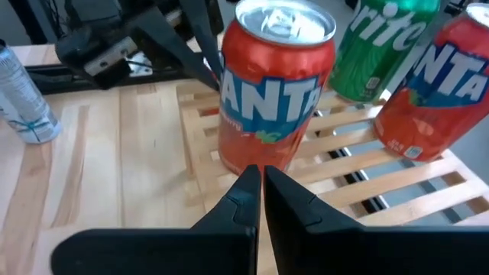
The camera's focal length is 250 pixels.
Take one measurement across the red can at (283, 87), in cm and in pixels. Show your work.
True size ≈ 6.1 cm
Edges: (220, 85), (321, 89)
Size in pixels = sqrt((321 - 220)^2 + (89 - 85)^2) = 101 px
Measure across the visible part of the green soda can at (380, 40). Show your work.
True size ≈ 6.0 cm
Edges: (352, 21), (404, 57)
Size in pixels = sqrt((404 - 352)^2 + (57 - 21)^2) = 63 px
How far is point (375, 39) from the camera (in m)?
0.225
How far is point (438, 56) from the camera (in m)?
0.177
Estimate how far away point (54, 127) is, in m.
0.405
